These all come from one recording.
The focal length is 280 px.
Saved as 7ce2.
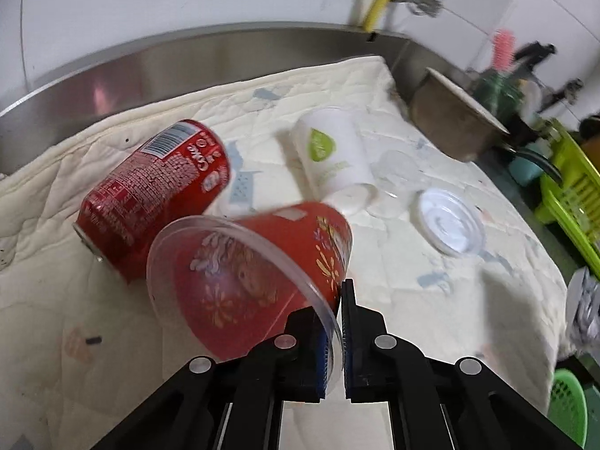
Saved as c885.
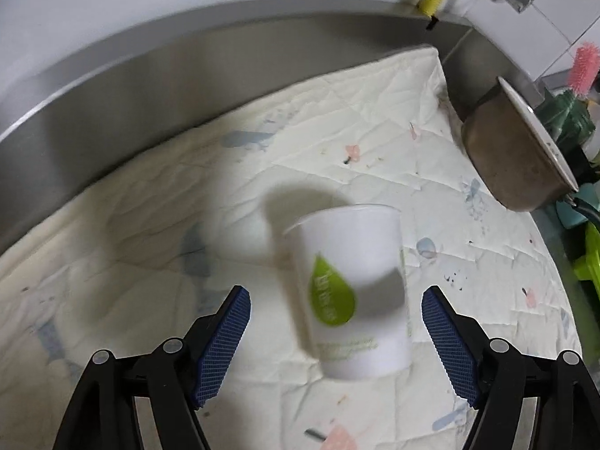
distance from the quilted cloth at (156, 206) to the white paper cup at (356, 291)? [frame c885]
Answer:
11.9 cm.
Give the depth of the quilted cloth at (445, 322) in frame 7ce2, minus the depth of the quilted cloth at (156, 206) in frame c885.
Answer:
9.5 cm.
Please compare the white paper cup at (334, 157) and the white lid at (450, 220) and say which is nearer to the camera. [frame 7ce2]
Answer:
The white paper cup.
